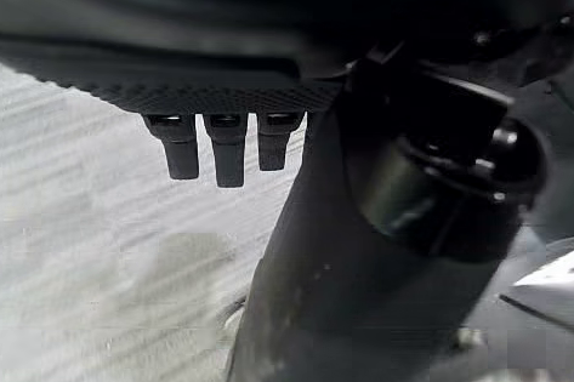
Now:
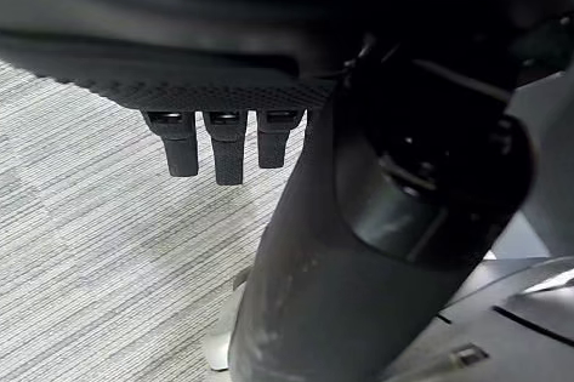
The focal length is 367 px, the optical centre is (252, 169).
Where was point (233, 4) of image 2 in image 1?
on the gripper
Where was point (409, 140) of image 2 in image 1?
on the gripper
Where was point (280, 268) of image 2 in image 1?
on the gripper
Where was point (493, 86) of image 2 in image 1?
on the gripper
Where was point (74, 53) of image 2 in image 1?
on the gripper
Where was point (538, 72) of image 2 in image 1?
on the gripper
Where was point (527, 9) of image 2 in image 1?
on the gripper
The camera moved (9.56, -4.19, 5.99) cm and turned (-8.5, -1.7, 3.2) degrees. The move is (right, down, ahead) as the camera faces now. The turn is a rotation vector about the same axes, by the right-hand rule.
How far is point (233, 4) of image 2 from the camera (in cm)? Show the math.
Match in image 1: it moves with the camera, so can't triangulate
Depth: about 5.4 cm
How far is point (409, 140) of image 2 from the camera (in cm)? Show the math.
Match in image 1: it moves with the camera, so can't triangulate
Depth: about 5.9 cm
